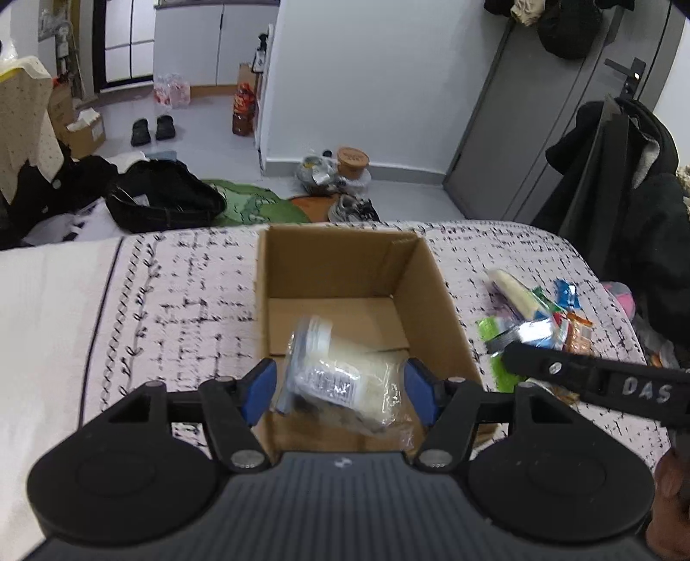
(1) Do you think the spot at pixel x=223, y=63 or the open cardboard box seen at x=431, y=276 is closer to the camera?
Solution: The open cardboard box seen at x=431, y=276 is nearer.
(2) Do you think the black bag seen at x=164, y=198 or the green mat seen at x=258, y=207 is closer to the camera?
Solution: The black bag is nearer.
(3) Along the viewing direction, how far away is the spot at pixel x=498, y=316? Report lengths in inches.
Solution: Maybe 14.6 in.
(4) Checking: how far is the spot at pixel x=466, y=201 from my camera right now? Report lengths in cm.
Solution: I'd estimate 144.1 cm.
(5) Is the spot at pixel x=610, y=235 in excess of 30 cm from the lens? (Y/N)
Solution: Y
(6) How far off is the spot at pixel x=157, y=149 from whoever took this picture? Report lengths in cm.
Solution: Looks like 133.0 cm.
